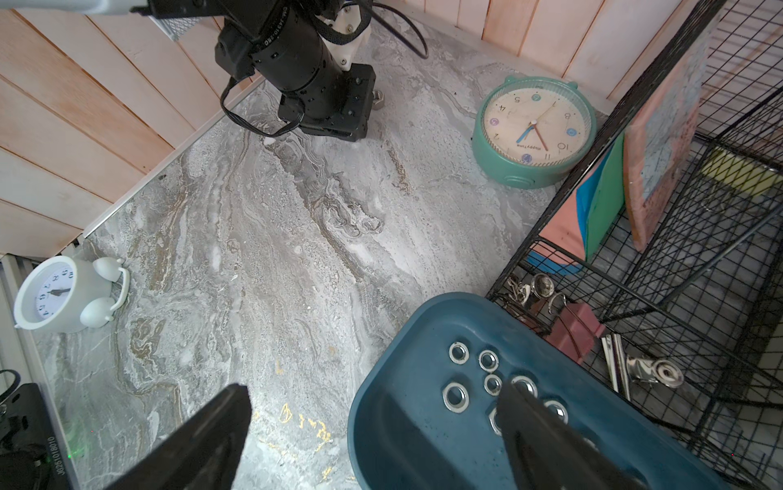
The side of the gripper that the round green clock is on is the right.
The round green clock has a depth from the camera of 312mm.
